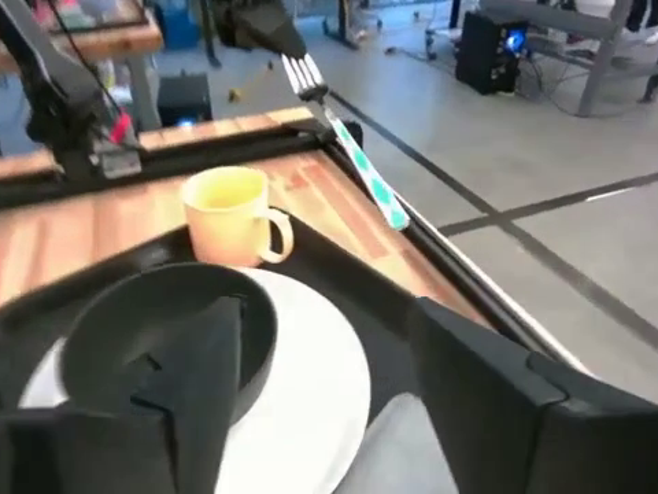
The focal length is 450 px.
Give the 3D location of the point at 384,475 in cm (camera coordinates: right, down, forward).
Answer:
(3.7, 15.3, 30.3)

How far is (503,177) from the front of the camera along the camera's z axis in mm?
2289

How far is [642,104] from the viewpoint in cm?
301.2

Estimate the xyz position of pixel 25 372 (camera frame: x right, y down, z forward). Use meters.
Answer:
(-0.266, 0.110, 0.368)

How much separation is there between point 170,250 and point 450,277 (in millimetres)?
305

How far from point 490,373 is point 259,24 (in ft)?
1.35

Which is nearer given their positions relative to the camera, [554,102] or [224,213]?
[224,213]

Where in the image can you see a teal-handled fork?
(347, 135)

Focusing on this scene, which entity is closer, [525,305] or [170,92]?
[525,305]

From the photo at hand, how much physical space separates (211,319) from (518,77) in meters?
3.59

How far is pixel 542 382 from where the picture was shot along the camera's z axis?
0.07 m

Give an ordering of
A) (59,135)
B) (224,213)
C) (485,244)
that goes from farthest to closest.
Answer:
(485,244) → (59,135) → (224,213)

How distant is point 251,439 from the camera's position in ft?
1.03

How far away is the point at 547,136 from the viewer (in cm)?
266.6

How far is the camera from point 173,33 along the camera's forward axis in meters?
3.94

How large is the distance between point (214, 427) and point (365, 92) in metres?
3.37

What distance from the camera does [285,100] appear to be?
3121mm

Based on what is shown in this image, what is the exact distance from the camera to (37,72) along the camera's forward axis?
0.50 metres
